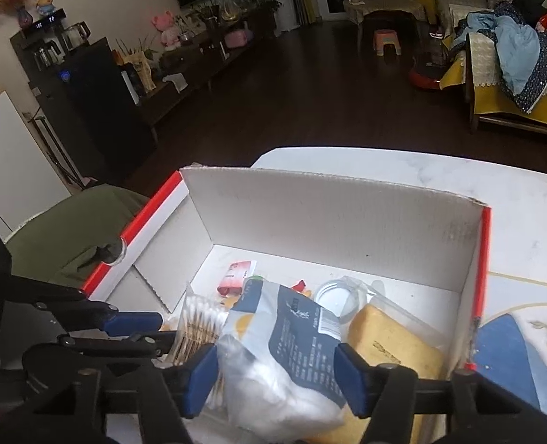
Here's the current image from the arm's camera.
> Tell me the distance between the camera and the yellow flat packet @ column 393, row 348. In metres, please. Answer in a sentence.
The yellow flat packet @ column 393, row 348 is at a depth of 0.21 metres.
> is the point at column 40, row 67 behind the white tabletop @ column 543, row 231 depth-wise
Reply YES or NO.
YES
> How far into the scene is the point at column 429, row 94, counting from the camera? In metres, please. Answer in a sentence.
From the viewpoint of this photo, the point at column 429, row 94 is 2.08 metres away.
> Does the point at column 177, row 243 or the point at column 268, row 117 sit farther from the camera? Answer in a sentence.
Between the point at column 177, row 243 and the point at column 268, row 117, the one lying at greater depth is the point at column 268, row 117.
> What distance is there between the white tabletop @ column 543, row 231 and the yellow flat packet @ column 393, row 348? In metres, please. Answer in a sentence.
The distance from the white tabletop @ column 543, row 231 to the yellow flat packet @ column 393, row 348 is 0.26 metres.
> Which is the far one, the point at column 411, row 164 or the point at column 223, row 99? Answer in a sentence.
Of the point at column 411, row 164 and the point at column 223, row 99, the one sitting further away is the point at column 223, row 99.
> What is the Euclidean distance between the point at column 411, row 164 and the point at column 40, row 67? In metres, please. Answer in a sentence.
The straight-line distance between the point at column 411, row 164 and the point at column 40, row 67 is 2.15 metres.
> How far away from the viewer does the point at column 216, row 98 sit? In metres, please. Answer in a sentence.
In this image, the depth of the point at column 216, row 98 is roughly 2.76 metres.
